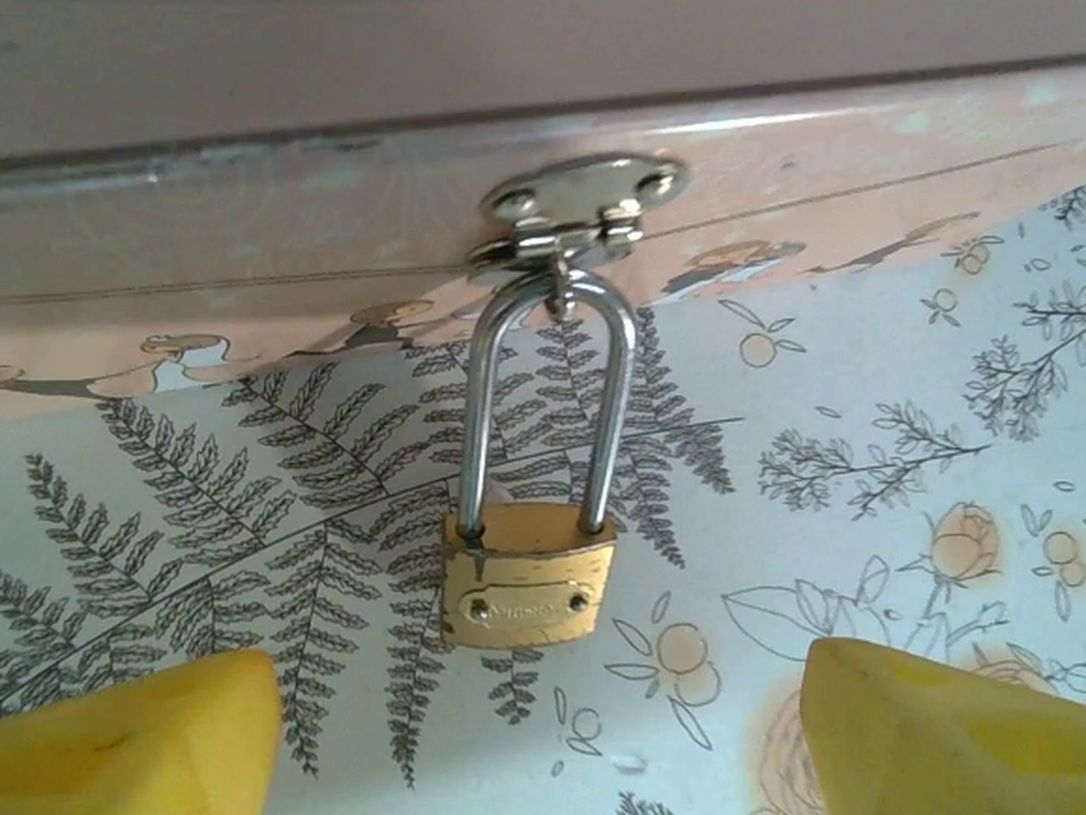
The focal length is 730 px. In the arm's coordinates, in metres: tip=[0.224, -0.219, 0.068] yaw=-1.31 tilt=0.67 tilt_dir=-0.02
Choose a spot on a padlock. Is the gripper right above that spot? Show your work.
Padlock: pixel (527, 564)
Going straight down, the gripper lands at: (493, 647)
Error right in the image ≈ 0.004 m
Error up in the image ≈ 0.014 m
Image right, in the arm's axes = (cos(yaw), sin(yaw)) = (cos(-1.31), sin(-1.31)) = (0.258, -0.966)
Image up, in the arm's axes = (-sin(yaw), cos(yaw)) = (0.966, 0.258)
Move = error right * image right + error up * image up = 0.004 * (0.258, -0.966) + 0.014 * (0.966, 0.258) = (0.015, 0.000) m
New position = tip + move = (0.224, -0.219) + (0.015, 0.000) = (0.239, -0.219) m
Distance to move = sqrt(0.015^2 + 0.000^2) = 0.015 m
Lined up (within 0.02 m)? 0.015 < 0.02, so yes
